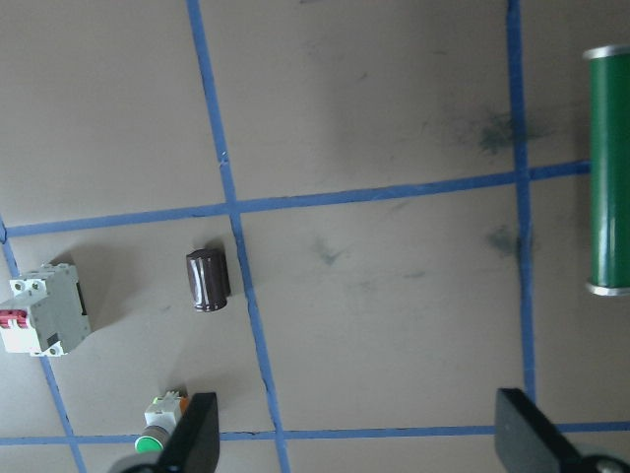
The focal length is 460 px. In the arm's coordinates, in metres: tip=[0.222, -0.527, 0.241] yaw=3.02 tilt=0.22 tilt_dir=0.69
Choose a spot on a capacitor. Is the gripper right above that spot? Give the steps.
Capacitor: at (207, 263)
Where the gripper would land: (374, 232)
Gap right in the image ≈ -0.143 m
Gap up in the image ≈ -0.026 m
Image right, in the arm's axes = (cos(yaw), sin(yaw)) = (cos(3.02), sin(3.02)) = (-0.993, 0.121)
Image up, in the arm's axes = (-sin(yaw), cos(yaw)) = (-0.121, -0.993)
Move = gap right × image right + gap up × image up = -0.143 × (-0.993, 0.121) + (-0.026) × (-0.121, -0.993) = (0.145, 0.009) m
New position = tip + move = (0.222, -0.527) + (0.145, 0.009) = (0.367, -0.518) m
Length of the move = √(0.145² + 0.009²) = 0.145 m
Lined up (within 0.02 m)? 0.145 ≥ 0.02, so no
